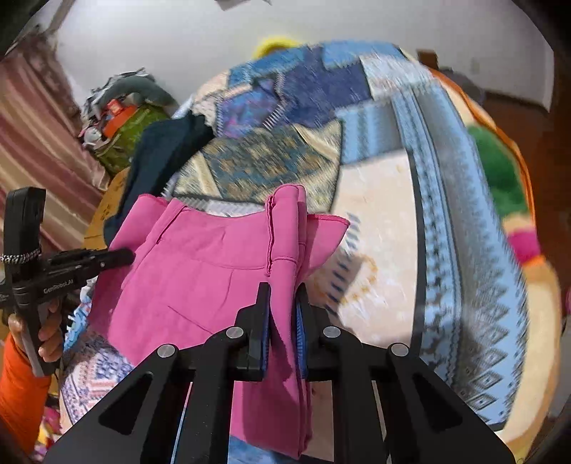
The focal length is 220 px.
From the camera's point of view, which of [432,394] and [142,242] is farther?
[142,242]

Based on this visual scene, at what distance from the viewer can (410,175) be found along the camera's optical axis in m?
0.198

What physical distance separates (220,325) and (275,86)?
1.680 ft

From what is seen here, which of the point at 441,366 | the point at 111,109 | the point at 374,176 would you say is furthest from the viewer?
the point at 111,109

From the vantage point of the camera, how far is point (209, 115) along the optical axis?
1.734ft

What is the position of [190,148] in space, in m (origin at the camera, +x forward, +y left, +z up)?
(0.373, 0.170, 0.167)

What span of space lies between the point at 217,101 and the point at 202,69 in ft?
3.232

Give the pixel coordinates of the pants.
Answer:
[200, 271]

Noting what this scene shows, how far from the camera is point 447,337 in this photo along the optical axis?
0.096 metres

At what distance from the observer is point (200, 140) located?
1.309ft

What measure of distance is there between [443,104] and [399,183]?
0.511ft

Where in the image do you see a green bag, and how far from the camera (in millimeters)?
(132, 132), 1137 millimeters

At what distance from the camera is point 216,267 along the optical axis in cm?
17.3

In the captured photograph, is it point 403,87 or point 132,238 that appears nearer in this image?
point 132,238

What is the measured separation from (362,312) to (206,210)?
0.747ft

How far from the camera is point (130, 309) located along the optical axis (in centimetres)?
16.9

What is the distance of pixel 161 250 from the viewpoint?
0.667 ft

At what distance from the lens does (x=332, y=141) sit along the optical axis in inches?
11.84

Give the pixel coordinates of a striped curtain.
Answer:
(32, 150)

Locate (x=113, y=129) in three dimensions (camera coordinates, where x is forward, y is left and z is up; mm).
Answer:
(1049, 1122, 727)
